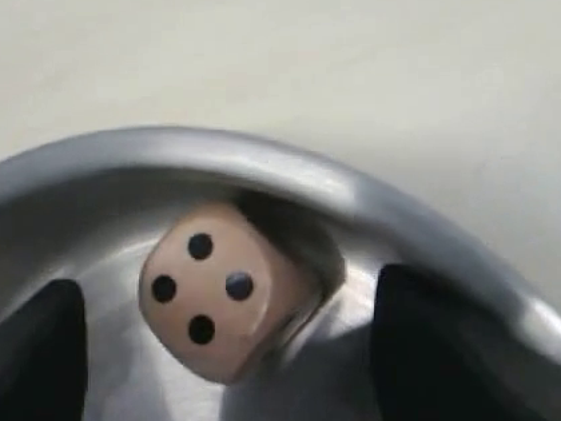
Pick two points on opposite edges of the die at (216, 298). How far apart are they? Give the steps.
Real size ~ 2.6 cm
Edges: (170, 351), (268, 240)
Size in pixels = sqrt((268 - 170)**2 + (351 - 240)**2) = 148 px
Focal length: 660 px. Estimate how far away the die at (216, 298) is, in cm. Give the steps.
Depth = focal length * real size / size in pixels = 660 * 2.6 / 148 = 11.6 cm
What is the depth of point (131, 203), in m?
0.136
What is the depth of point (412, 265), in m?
0.102
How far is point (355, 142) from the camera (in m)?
0.152
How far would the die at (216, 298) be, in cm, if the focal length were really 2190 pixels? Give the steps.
Depth = focal length * real size / size in pixels = 2190 * 2.6 / 148 = 38.5 cm
